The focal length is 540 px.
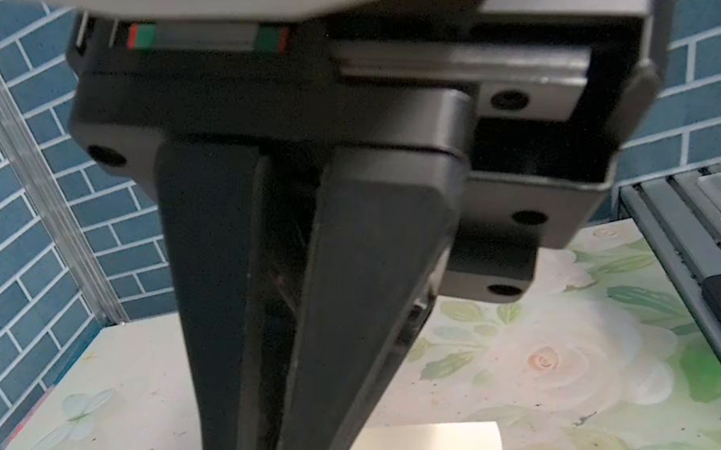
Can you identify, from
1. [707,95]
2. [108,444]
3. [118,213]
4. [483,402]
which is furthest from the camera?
[118,213]

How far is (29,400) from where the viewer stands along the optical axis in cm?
64.2

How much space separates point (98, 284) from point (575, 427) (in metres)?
0.696

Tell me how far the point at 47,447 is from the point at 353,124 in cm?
61.6

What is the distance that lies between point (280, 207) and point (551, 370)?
1.340 ft

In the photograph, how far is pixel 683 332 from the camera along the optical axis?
46.7 cm

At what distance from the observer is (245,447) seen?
0.091 m

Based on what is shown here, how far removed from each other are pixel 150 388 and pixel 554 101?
59.0cm

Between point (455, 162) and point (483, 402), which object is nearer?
point (455, 162)

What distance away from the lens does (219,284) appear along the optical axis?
3.59 inches

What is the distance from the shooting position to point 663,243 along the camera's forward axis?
0.585 metres

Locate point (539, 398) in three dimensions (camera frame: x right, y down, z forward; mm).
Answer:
(137, 129, 433)

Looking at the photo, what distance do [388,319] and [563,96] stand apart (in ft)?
0.138

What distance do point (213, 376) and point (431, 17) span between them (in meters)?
0.066

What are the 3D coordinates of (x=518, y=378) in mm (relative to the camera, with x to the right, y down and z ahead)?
(127, 121, 459)

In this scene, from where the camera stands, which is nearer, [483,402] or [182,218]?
[182,218]

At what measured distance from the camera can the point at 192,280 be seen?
92 mm

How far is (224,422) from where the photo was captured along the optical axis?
90 mm

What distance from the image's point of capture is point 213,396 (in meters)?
0.090

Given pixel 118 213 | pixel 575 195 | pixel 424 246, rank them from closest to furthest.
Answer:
pixel 424 246 → pixel 575 195 → pixel 118 213

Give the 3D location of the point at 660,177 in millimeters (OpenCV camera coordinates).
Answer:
(321, -36, 697)

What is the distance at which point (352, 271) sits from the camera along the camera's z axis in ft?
0.291

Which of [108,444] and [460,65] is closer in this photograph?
[460,65]
